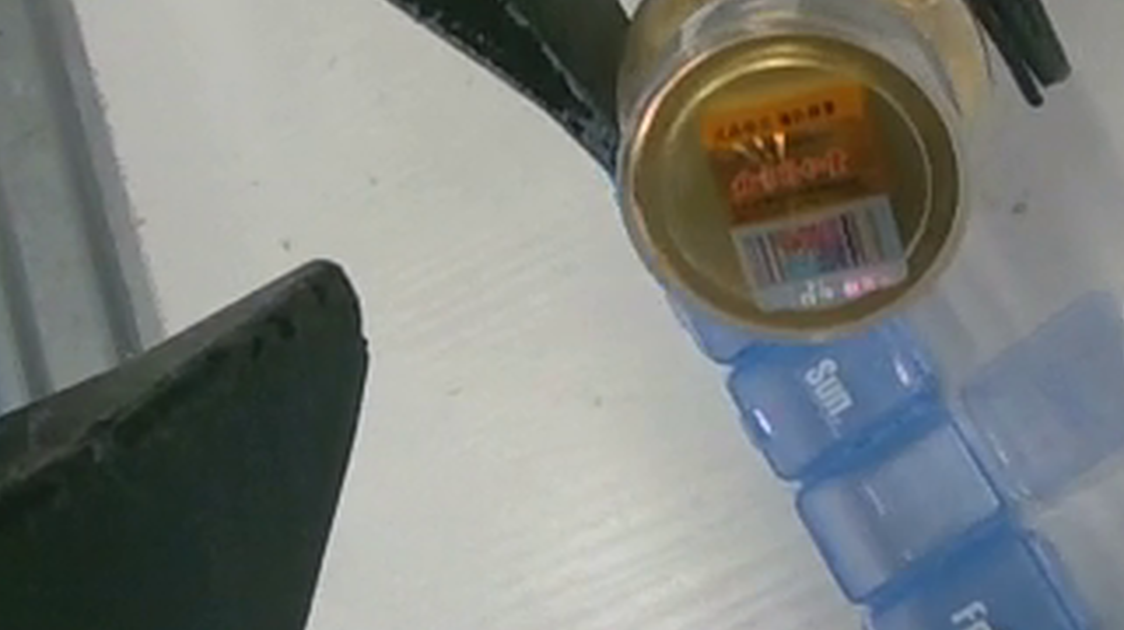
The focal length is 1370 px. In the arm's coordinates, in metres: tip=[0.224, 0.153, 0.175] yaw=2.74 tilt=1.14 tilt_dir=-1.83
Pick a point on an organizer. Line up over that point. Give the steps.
Organizer: at (950, 596)
Spot straight below the gripper: (779, 306)
Offset right in the picture: about 0.000 m
Offset up in the picture: about -0.043 m
Picture right, in the arm's axes = (cos(yaw), sin(yaw)) = (cos(2.74), sin(2.74)) = (-0.920, 0.391)
Picture up, in the arm's axes = (-sin(yaw), cos(yaw)) = (-0.391, -0.920)
Move = offset right * picture right + offset up * picture up = 0.000 * (-0.920, 0.391) + (-0.043) * (-0.391, -0.920) = (0.017, 0.040) m
Goal = tip + move = (0.224, 0.153) + (0.017, 0.040) = (0.241, 0.193) m
Length of the move = sqrt(0.017^2 + 0.040^2) = 0.043 m
Already lined up (within 0.02 m)? 0.043 >= 0.02, so no
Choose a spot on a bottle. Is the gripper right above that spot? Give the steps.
Bottle: at (793, 106)
Spot straight below the gripper: (779, 306)
Offset right in the picture: about 0.005 m
Offset up in the picture: about 0.021 m
Picture right, in the arm's axes = (cos(yaw), sin(yaw)) = (cos(2.74), sin(2.74)) = (-0.920, 0.391)
Picture up, in the arm's axes = (-sin(yaw), cos(yaw)) = (-0.391, -0.920)
Move = offset right * picture right + offset up * picture up = 0.005 * (-0.920, 0.391) + 0.021 * (-0.391, -0.920) = (-0.013, -0.017) m
Goal = tip + move = (0.224, 0.153) + (-0.013, -0.017) = (0.211, 0.136) m
Length of the move = sqrt((-0.013)^2 + (-0.017)^2) = 0.021 m
Lined up (within 0.02 m)? 0.021 >= 0.02, so no
